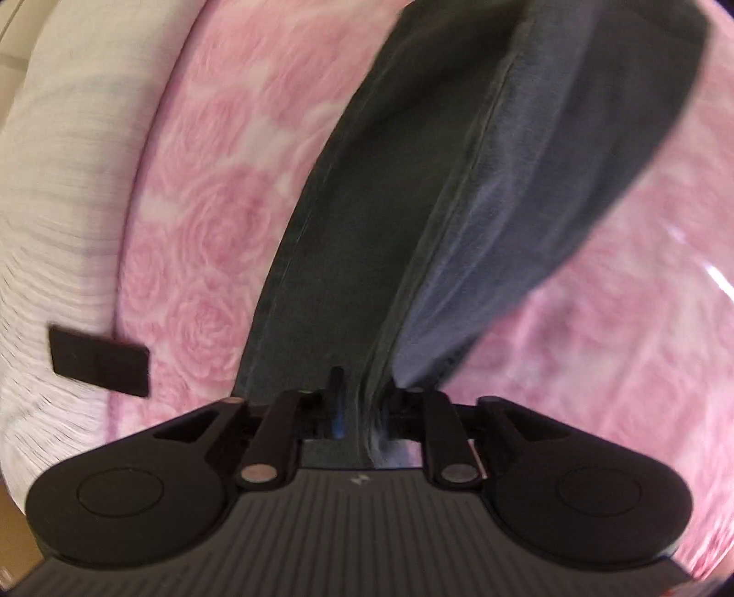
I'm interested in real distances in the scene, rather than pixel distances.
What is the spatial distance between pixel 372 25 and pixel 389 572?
0.36 meters

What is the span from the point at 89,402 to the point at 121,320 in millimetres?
119

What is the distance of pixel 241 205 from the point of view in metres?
0.29

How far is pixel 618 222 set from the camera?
0.688 ft

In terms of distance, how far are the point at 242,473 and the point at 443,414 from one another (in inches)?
2.09

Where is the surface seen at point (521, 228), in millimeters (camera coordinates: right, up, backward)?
(110, 48, -217)

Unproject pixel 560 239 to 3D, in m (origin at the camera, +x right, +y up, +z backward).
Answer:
(0.147, 0.043, -0.221)

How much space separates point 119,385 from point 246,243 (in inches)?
9.97

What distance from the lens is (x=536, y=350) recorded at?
0.24 metres

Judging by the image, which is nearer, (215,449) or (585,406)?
(215,449)

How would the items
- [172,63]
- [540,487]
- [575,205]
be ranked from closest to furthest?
[540,487], [575,205], [172,63]

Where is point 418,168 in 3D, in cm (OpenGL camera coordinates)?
(3.7, 8.8, -21.9)

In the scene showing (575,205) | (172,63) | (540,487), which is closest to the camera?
(540,487)

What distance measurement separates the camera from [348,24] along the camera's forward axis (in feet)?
0.82

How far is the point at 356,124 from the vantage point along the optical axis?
0.741 ft

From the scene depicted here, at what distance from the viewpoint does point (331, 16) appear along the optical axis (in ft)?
0.83

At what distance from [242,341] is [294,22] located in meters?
0.34

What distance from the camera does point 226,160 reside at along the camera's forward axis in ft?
0.96

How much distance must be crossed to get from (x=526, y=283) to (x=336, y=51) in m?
0.27

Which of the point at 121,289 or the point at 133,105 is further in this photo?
the point at 121,289

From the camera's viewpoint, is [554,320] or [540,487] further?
[554,320]

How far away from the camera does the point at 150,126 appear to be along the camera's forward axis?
1.001 feet

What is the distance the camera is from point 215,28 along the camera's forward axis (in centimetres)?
29.4
